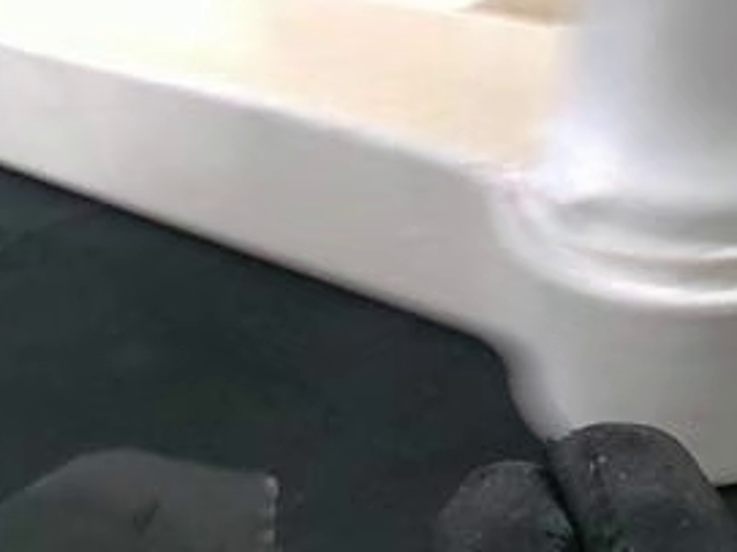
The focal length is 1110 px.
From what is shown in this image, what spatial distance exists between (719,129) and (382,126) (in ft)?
0.20

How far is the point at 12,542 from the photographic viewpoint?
0.16 metres

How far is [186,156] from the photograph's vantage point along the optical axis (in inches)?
8.14

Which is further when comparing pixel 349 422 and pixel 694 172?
pixel 349 422

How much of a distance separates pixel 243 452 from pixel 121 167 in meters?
0.08

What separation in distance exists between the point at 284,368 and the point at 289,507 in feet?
0.11

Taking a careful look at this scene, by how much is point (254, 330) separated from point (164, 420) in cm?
2.5

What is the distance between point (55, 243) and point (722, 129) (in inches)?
5.82

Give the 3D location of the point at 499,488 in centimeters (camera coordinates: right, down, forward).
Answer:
(1.0, 1.6, 8.4)

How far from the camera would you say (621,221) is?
0.13 m

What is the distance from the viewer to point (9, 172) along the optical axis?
0.26m

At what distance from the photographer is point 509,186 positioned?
157 mm

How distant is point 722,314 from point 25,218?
0.525ft

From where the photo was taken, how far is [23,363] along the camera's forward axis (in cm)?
19.8

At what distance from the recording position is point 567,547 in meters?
0.07

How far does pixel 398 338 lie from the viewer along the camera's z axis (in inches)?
7.38

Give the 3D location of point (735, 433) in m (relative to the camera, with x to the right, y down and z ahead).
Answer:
(0.047, 0.020, 0.136)

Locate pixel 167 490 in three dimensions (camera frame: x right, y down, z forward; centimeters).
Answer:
(-2.9, 3.2, 16.3)

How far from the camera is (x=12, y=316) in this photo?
0.21 meters
